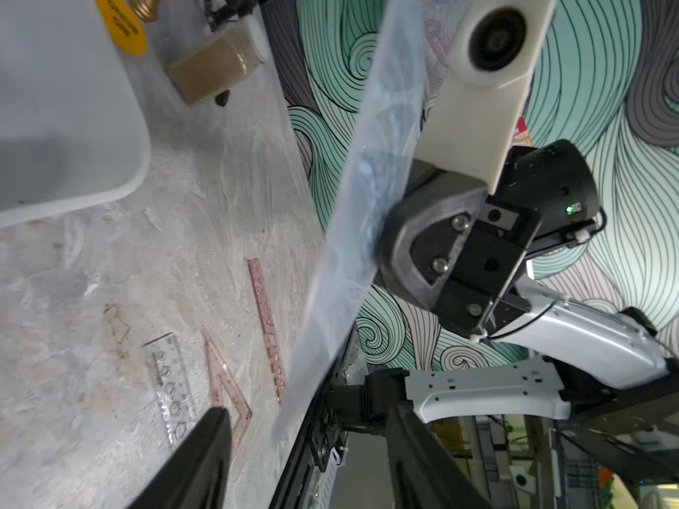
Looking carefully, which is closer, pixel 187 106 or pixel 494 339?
pixel 494 339

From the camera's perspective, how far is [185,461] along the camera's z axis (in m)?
0.07

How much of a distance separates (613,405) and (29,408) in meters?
0.54

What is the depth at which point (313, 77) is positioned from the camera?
65.9 centimetres

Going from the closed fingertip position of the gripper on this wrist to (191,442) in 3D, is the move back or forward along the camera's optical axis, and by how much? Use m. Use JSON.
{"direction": "back", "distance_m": 0.022}

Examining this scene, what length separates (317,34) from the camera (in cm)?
63.5

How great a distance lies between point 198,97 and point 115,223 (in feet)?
0.57

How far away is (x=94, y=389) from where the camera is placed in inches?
6.73

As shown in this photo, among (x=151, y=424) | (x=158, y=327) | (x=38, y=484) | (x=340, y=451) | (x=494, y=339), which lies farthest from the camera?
(x=340, y=451)

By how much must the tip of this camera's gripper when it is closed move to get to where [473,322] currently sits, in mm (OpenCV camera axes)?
(80, -18, 65)

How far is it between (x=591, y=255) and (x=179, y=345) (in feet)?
2.58

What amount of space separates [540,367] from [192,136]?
52.4 cm

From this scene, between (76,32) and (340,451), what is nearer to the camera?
(76,32)

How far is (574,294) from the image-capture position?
0.68m

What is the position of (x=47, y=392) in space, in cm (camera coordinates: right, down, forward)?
(-17.1, 7.6, 14.8)

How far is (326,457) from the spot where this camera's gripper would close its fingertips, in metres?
0.44

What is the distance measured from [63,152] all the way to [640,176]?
86.2 centimetres

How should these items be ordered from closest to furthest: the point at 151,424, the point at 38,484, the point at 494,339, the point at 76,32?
the point at 38,484
the point at 76,32
the point at 151,424
the point at 494,339

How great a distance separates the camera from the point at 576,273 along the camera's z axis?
2.202 feet

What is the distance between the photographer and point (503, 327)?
280 millimetres

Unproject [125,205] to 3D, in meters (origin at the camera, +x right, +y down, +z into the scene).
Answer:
(-0.177, -0.038, 0.218)

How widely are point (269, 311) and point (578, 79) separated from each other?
0.67 metres

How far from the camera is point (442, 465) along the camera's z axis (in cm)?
7.0

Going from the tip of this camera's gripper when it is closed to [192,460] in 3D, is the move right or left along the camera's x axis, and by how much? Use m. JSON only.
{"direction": "left", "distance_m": 0.026}

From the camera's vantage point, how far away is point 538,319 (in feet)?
0.94

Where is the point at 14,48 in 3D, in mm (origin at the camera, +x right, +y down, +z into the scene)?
(-202, -120, 158)

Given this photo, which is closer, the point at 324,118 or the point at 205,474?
the point at 205,474
